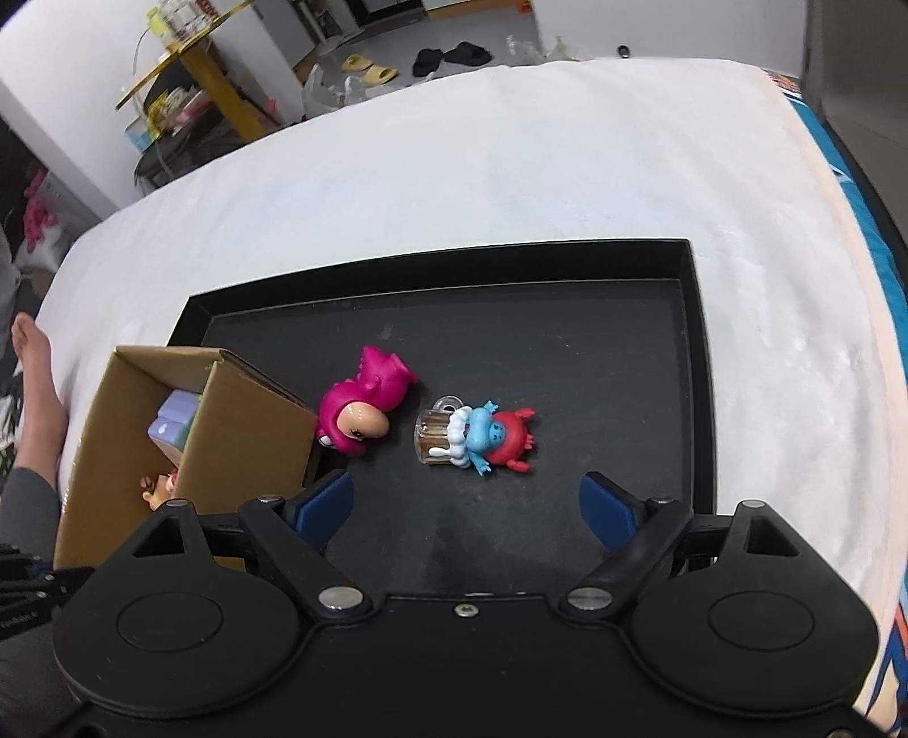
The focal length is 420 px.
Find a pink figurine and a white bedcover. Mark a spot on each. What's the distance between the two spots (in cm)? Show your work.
Pink figurine: pixel (354, 406), depth ≈ 22.7 cm
White bedcover: pixel (698, 152), depth ≈ 28.1 cm
Gap in the image plane ≈ 32.8 cm
Depth gap = 28.1 − 22.7 = 5.4 cm
Total distance = √(gap in the image plane² + depth gap²) = √(32.8² + 5.4²) = 33.2 cm
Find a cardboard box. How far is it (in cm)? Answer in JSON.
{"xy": [250, 436], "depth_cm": 19.0}
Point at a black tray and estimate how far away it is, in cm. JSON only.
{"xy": [591, 334], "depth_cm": 23.6}
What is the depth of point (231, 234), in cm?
45.8
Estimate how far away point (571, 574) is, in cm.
18.7
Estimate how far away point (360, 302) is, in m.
0.304
